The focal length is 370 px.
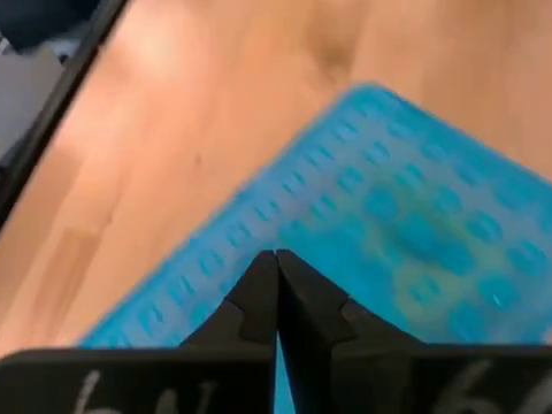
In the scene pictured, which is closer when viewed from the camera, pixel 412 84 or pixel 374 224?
pixel 374 224

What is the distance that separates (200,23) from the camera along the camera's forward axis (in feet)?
1.060

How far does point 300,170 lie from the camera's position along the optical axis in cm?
17.7

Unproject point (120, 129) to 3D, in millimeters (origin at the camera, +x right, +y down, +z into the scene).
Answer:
(-125, -62, 289)

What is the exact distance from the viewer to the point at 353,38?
28.3 centimetres

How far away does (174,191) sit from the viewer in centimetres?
25.4

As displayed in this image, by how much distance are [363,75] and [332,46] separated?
37 mm

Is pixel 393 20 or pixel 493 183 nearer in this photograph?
pixel 493 183

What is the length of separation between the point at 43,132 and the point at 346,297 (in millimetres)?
317

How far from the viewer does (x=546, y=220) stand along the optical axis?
150 millimetres

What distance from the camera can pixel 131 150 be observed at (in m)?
0.277

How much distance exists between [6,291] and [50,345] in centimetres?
5.9

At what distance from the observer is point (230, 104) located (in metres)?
0.278

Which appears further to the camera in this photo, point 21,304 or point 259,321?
point 21,304

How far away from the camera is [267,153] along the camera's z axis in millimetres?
253

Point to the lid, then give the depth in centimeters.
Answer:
[419, 230], 15.6 centimeters

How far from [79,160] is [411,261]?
0.252 meters

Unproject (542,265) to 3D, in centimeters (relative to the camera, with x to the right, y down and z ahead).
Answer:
(9.7, 2.1, 14.5)
